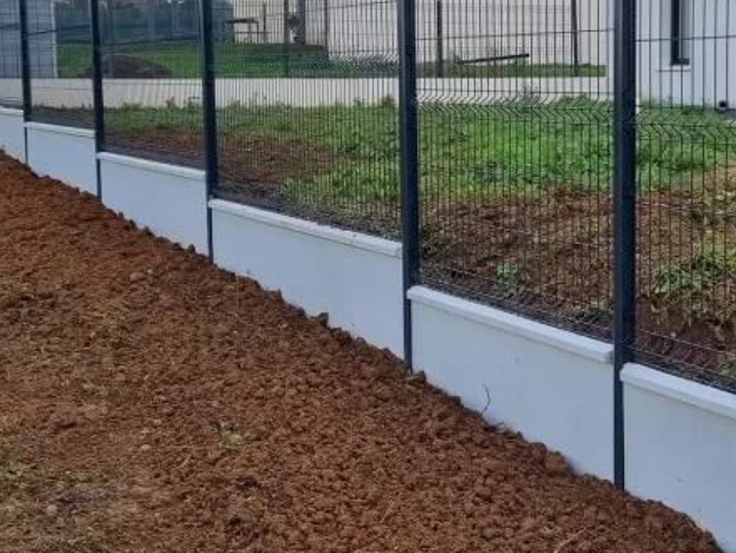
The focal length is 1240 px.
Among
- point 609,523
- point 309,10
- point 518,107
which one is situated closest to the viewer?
point 609,523

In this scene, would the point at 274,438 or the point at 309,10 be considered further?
the point at 309,10

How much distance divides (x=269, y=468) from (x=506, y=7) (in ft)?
7.29

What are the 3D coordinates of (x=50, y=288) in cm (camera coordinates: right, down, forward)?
(-208, 7, 870)

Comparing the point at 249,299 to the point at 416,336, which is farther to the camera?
the point at 249,299

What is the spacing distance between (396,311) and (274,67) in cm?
239

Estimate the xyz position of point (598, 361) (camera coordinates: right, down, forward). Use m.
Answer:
(0.88, 0.33, 4.72)

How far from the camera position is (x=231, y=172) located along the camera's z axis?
343 inches

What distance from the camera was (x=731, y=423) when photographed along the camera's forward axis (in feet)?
13.2

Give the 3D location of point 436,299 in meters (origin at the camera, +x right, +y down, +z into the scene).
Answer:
(0.33, 0.11, 5.95)

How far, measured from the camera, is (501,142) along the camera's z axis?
5.53m

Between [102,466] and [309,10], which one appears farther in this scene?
[309,10]

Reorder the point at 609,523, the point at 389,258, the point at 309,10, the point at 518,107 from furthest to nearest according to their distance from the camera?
the point at 309,10, the point at 389,258, the point at 518,107, the point at 609,523

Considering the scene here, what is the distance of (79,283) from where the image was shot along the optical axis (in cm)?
879

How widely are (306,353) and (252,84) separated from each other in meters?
2.37

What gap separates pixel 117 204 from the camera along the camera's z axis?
11090mm

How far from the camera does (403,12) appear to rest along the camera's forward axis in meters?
6.15

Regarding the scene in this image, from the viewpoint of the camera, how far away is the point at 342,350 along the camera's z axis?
6736 mm

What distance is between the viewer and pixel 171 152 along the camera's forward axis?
9781 millimetres

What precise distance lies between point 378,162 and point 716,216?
8.83 ft

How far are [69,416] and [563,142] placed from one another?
2708 mm

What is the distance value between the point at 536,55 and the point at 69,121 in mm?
8212

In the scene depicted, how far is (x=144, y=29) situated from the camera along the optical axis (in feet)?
33.8
